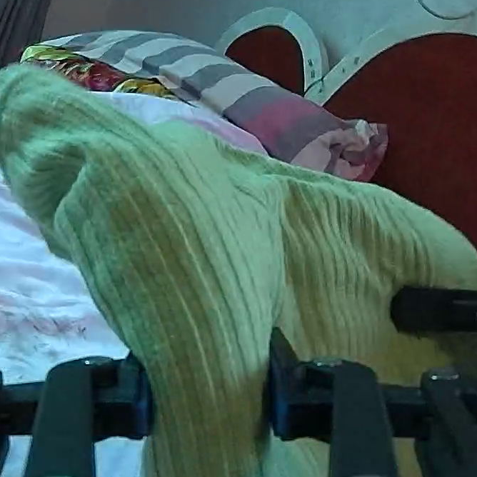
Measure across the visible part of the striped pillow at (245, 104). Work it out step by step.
True size ≈ 68.1 cm
Edges: (88, 33), (378, 164)
Size in pixels = √((378 - 88)² + (164 - 33)²) = 318 px
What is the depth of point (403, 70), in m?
1.091
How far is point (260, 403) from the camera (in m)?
0.118
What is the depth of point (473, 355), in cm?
18.5
